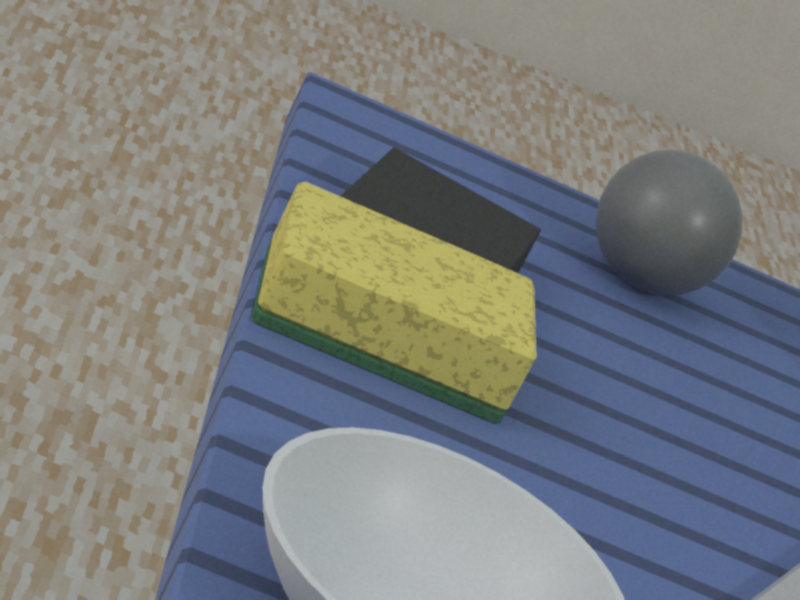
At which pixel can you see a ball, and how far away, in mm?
[669,222], 959 mm

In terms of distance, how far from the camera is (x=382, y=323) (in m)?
0.807

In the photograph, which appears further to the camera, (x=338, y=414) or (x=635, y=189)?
(x=635, y=189)

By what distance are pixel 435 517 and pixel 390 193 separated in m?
0.227

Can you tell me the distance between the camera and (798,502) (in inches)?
34.73

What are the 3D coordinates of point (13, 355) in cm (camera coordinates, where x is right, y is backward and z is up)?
(-36.4, -204.4, -5.2)

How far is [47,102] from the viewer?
2549 millimetres

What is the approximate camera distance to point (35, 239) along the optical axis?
2.254 meters

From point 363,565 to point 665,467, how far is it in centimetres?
20.1

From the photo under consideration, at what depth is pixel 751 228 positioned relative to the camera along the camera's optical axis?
323.5 centimetres

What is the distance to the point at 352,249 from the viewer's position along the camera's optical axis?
820mm

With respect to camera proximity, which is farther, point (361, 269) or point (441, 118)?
point (441, 118)

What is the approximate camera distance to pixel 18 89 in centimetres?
254.5

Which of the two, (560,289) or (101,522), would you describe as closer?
(560,289)

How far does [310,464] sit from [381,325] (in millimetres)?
131

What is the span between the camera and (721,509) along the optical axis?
84.7 centimetres

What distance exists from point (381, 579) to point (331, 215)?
0.191 metres

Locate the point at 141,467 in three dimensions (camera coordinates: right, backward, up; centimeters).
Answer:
(-23.5, -197.6, -15.3)
